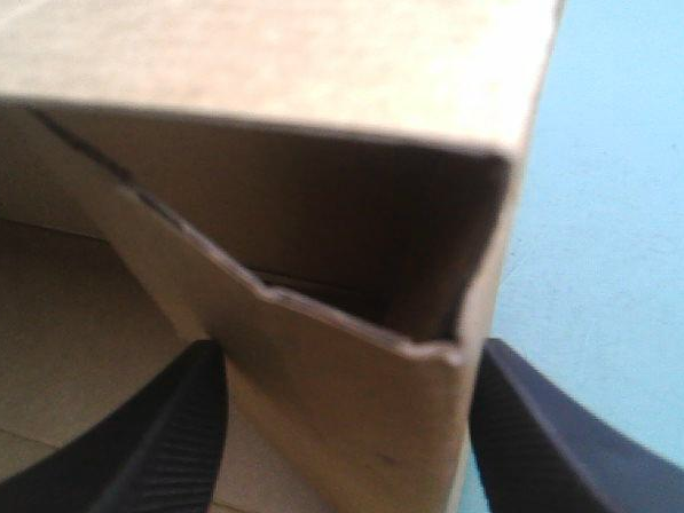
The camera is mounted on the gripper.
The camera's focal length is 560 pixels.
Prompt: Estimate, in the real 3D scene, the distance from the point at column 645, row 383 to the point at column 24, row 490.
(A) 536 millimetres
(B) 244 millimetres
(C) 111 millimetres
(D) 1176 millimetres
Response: B

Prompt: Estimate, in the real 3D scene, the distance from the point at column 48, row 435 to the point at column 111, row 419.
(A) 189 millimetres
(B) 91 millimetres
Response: A

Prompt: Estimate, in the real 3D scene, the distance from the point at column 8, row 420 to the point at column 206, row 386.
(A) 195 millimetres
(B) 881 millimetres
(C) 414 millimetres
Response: A

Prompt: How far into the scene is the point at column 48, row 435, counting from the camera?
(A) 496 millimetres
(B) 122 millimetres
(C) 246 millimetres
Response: C

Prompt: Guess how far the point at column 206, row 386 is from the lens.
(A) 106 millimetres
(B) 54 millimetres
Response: A

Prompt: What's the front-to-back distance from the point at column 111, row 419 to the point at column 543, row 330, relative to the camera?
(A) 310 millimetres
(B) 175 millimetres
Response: B

